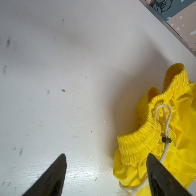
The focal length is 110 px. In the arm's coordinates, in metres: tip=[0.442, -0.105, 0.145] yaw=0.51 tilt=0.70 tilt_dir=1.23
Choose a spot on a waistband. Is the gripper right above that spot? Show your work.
Waistband: pixel (141, 144)
Going straight down, the gripper lands at: (66, 123)
Error right in the image ≈ 0.097 m
Error up in the image ≈ -0.027 m
Image right, in the arm's axes = (cos(yaw), sin(yaw)) = (cos(0.51), sin(0.51)) = (0.873, 0.488)
Image up, in the arm's axes = (-sin(yaw), cos(yaw)) = (-0.488, 0.873)
Move = error right × image right + error up × image up = 0.097 × (0.873, 0.488) + (-0.027) × (-0.488, 0.873) = (0.098, 0.024) m
New position = tip + move = (0.442, -0.105) + (0.098, 0.024) = (0.540, -0.081) m
Length of the move = √(0.098² + 0.024²) = 0.101 m
Lined up (within 0.02 m)? 0.101 ≥ 0.02, so no
